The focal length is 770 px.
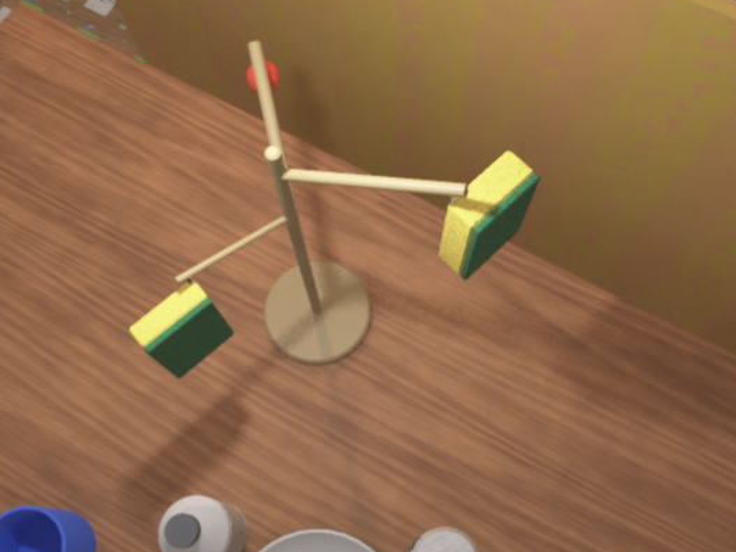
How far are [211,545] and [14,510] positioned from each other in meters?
0.213

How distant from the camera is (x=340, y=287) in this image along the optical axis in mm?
923

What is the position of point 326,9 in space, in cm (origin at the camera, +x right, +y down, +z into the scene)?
(-5.4, -34.6, 99.6)

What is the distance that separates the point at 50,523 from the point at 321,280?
40.1cm

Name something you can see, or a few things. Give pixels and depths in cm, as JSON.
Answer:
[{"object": "sponge", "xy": [488, 214], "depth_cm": 54.0}]

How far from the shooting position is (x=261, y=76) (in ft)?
2.265

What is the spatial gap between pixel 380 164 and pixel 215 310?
73.4 cm

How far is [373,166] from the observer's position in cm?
133.6

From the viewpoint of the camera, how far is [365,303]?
0.915 metres

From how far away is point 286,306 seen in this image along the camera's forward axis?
91.6cm

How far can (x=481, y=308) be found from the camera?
92.4cm

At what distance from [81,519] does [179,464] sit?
0.115 metres

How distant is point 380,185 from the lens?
0.542 metres

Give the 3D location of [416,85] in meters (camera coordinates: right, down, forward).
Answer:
(0.067, -0.259, 1.042)

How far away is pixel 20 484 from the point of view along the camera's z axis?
867mm
